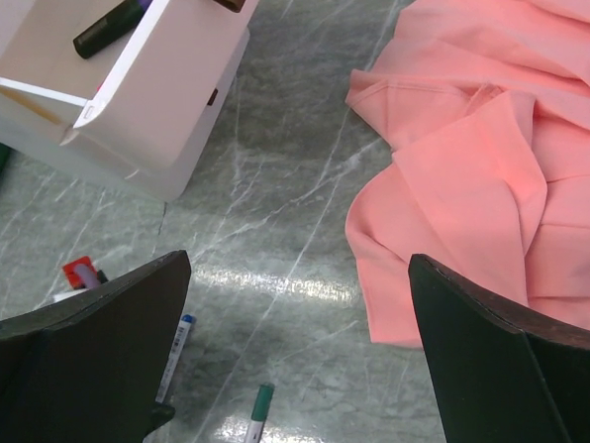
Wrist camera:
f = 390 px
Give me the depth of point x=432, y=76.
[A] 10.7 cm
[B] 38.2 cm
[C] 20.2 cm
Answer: B
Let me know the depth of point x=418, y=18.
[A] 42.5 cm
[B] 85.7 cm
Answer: A
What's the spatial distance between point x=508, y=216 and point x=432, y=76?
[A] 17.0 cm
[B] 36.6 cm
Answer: A
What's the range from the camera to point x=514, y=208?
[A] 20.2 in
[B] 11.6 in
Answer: B
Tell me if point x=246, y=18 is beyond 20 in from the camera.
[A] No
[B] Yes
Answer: A
